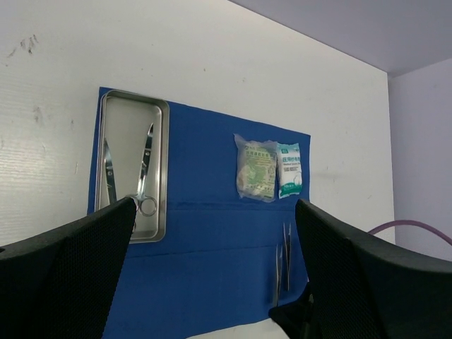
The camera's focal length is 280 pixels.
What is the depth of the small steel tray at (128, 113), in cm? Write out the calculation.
Actual size ≈ 9.5 cm
Opposite edges: (97, 165), (167, 167)
Apparent size = √((167 - 97)² + (167 - 165)²) = 70 px
Depth = focal length · actual size / apparent size = 280 · 9.5 / 70 = 38.0 cm
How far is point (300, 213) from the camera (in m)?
0.140
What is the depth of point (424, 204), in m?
0.746
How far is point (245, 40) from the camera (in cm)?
52.2
